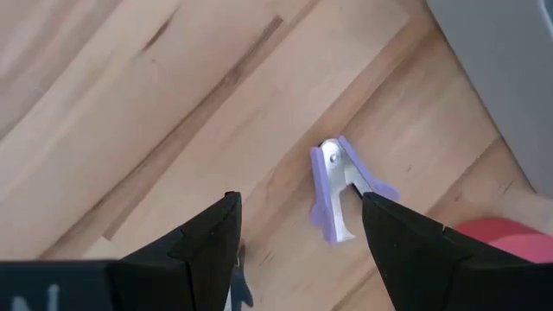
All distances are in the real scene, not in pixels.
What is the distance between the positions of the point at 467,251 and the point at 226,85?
4.83 inches

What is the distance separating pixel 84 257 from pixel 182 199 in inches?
2.43

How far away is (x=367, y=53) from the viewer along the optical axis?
151 millimetres

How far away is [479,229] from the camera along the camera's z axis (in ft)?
0.55

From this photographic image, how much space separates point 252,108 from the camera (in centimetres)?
14.8

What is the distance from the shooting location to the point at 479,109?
166mm

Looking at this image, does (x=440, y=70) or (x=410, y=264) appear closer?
(x=410, y=264)

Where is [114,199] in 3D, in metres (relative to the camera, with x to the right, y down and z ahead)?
(-0.087, 0.021, 0.147)

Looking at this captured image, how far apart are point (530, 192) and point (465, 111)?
0.246ft

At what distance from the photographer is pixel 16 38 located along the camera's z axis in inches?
5.06

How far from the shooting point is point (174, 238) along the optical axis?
6.9 cm

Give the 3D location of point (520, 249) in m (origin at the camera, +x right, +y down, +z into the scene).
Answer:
(0.136, 0.051, 0.156)

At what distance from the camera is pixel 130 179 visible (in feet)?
0.48

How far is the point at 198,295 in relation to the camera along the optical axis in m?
0.07

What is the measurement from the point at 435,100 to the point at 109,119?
178mm

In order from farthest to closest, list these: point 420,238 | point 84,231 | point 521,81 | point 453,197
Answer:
point 453,197 > point 84,231 > point 521,81 > point 420,238

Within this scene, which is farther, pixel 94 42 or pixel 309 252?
pixel 309 252

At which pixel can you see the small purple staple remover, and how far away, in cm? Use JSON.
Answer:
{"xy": [340, 187], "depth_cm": 14.2}
